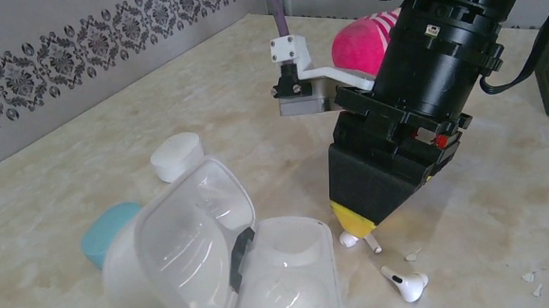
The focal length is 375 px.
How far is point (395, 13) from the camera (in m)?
0.427
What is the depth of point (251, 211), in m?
0.096
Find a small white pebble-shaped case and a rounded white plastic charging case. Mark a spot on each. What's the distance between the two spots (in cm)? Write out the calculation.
Small white pebble-shaped case: pixel (178, 157), depth ≈ 36.0 cm
Rounded white plastic charging case: pixel (286, 302), depth ≈ 6.8 cm
Gap across the image ≈ 12.1 cm
Depth gap = 36.0 - 6.8 = 29.2 cm
Distance = √(gap across the image² + depth gap²) = √(12.1² + 29.2²) = 31.6 cm
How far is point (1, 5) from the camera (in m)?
0.421
